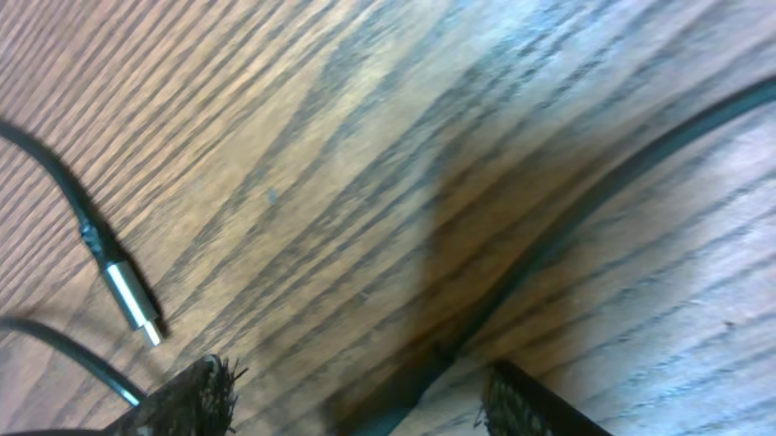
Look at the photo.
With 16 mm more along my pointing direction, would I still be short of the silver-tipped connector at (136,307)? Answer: Yes
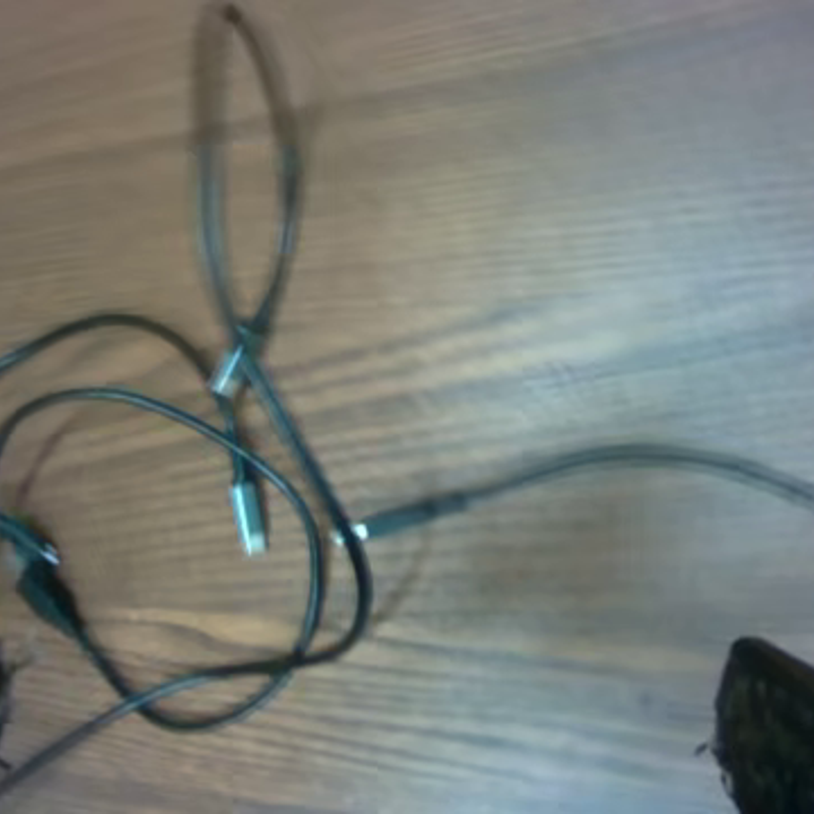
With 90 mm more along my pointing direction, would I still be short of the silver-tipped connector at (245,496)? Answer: Yes
